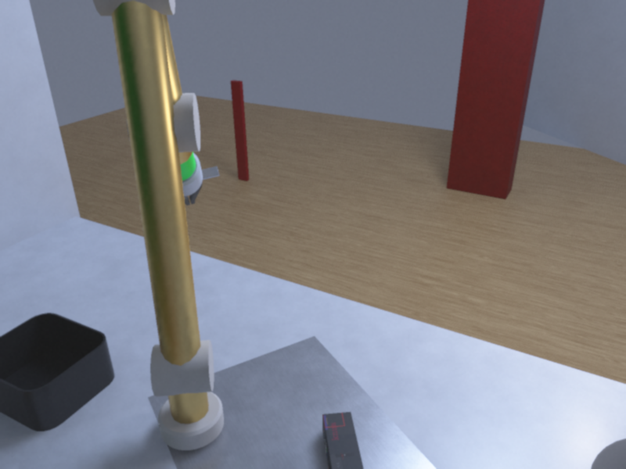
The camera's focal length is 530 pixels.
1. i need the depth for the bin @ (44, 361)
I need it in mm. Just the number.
939
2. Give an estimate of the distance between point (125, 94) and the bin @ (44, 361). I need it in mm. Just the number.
573
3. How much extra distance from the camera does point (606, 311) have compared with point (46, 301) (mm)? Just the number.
1370
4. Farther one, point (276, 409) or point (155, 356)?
point (276, 409)
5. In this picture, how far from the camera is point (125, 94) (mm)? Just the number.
603
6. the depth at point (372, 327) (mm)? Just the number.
1022
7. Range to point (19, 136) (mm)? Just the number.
1284
